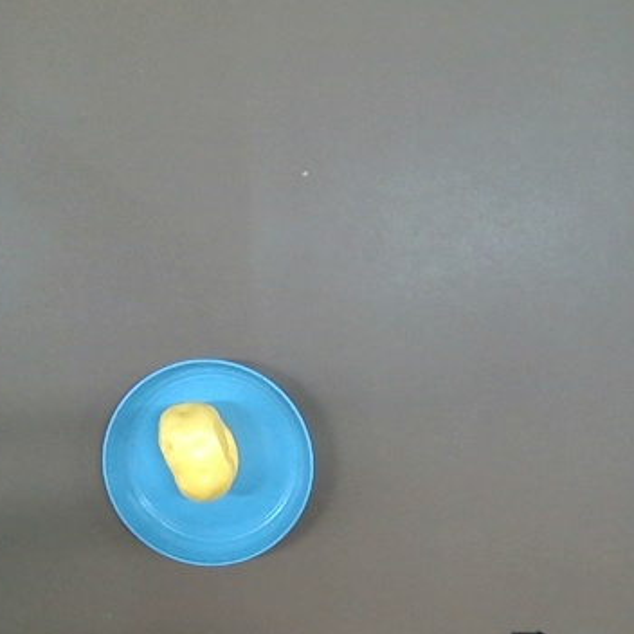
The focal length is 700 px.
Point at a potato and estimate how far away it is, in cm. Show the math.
Pixel: (197, 443)
Edge pixels: (178, 404), (221, 496)
Size in the image = √((221 − 178)² + (496 − 404)²) = 102 px
Physical size ≈ 9.0 cm
Depth = focal length × physical size ÷ size in the image = 700 × 9.0 ÷ 102 = 61.8 cm
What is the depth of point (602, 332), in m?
0.655
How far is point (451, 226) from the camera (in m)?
0.643
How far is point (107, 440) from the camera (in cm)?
64.4
